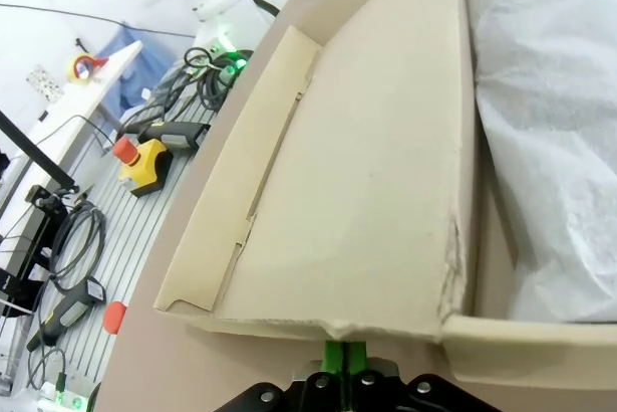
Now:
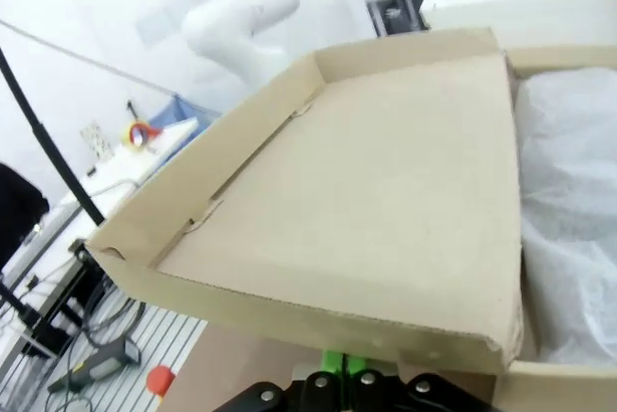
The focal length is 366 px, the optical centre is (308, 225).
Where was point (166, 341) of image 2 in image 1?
[126, 273]
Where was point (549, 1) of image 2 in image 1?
out of view
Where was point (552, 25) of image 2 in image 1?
out of view
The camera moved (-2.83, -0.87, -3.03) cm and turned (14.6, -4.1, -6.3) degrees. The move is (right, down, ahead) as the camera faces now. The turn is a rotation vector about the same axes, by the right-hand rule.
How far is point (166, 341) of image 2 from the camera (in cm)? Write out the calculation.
Same point in image 1: (126, 273)
Lens distortion: too large to triangulate
Depth ≈ 50.0 cm
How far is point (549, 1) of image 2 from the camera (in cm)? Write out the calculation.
Same point in image 1: out of view, so can't triangulate
Depth ≈ 36.0 cm
